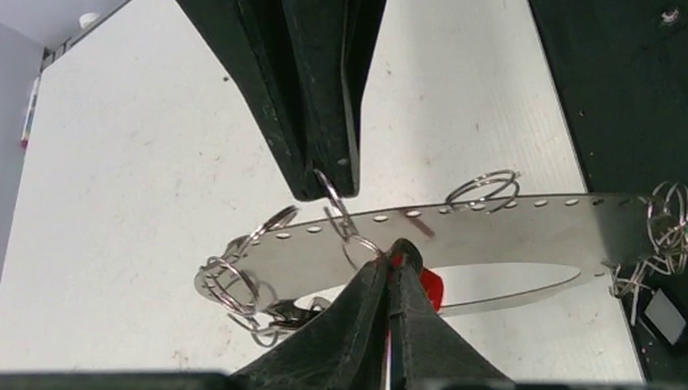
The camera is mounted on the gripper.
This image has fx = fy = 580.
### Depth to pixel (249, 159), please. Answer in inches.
20.7 in

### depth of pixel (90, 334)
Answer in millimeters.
588 mm

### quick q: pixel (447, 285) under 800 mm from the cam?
yes

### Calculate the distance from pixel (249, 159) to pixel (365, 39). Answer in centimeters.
38.0 cm

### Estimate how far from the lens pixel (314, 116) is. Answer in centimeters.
14.8 cm

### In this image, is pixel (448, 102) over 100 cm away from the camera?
no

